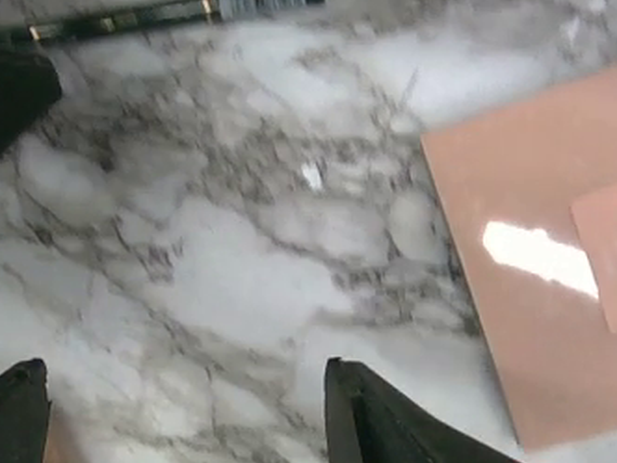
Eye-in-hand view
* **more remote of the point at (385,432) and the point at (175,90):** The point at (175,90).
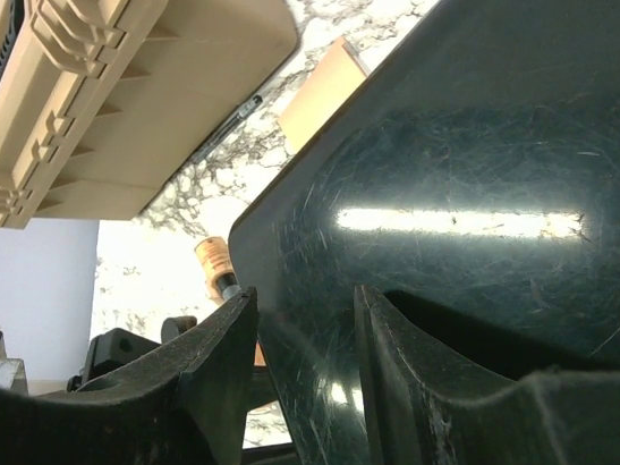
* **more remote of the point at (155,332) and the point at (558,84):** The point at (155,332).
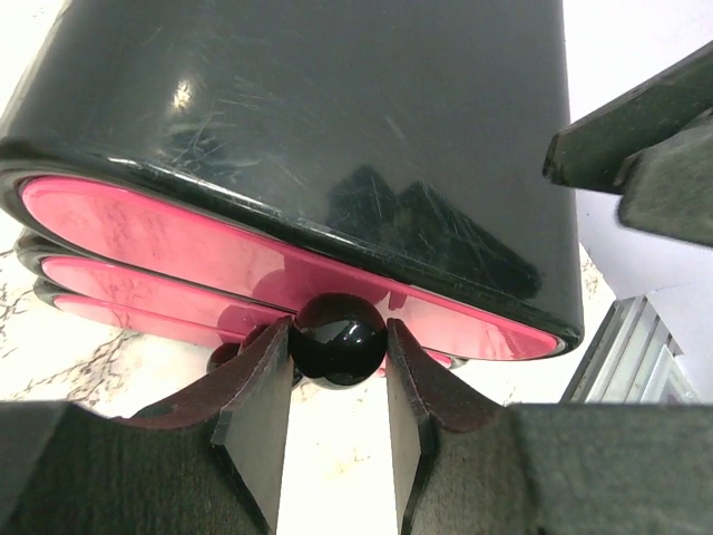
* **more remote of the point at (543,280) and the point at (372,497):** The point at (372,497).
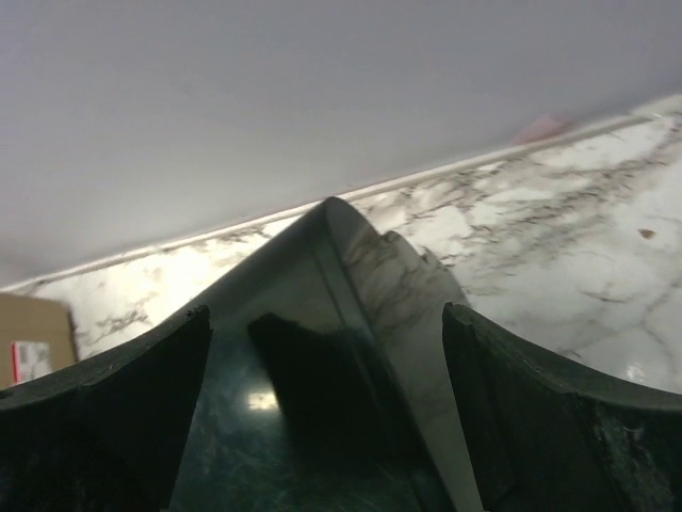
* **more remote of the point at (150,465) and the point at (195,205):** The point at (195,205).
